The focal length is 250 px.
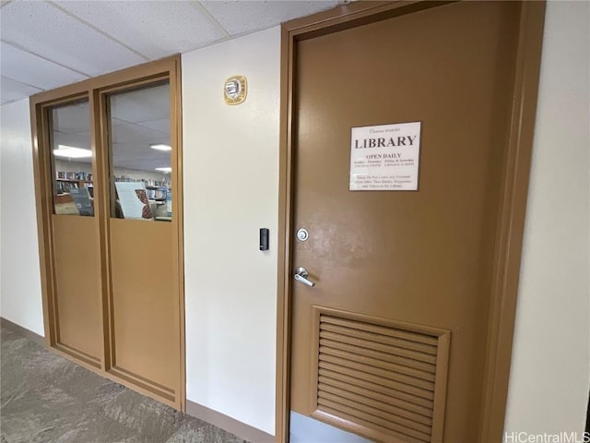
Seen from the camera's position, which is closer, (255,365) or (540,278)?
(540,278)

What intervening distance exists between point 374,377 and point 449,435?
37cm

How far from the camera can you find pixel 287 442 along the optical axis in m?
1.40

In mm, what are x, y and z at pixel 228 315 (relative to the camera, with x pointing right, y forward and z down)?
(-395, 1498, 553)

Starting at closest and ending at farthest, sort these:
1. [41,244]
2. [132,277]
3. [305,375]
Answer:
1. [305,375]
2. [132,277]
3. [41,244]

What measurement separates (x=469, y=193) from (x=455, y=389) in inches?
33.6

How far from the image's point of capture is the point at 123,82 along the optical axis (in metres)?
1.73

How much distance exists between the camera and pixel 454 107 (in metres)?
1.04

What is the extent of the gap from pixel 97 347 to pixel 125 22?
2335mm

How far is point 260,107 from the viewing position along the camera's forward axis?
1.33 m

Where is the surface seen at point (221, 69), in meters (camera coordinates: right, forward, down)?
(-0.41, 1.41, -0.84)

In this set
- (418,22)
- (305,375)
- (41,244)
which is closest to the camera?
(418,22)

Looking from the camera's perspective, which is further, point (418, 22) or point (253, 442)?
point (253, 442)

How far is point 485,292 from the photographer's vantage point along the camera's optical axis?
3.40 feet

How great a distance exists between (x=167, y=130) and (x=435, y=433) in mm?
2239

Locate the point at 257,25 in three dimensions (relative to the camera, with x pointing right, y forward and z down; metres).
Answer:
(-0.18, 1.25, -0.96)

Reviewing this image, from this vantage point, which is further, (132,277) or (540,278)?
(132,277)

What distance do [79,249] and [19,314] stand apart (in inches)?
50.1

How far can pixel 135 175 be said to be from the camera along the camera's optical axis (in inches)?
73.3

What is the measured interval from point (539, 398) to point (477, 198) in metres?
0.77

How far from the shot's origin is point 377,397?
48.1 inches

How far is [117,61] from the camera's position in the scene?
161 cm

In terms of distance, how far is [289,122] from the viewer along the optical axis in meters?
1.26
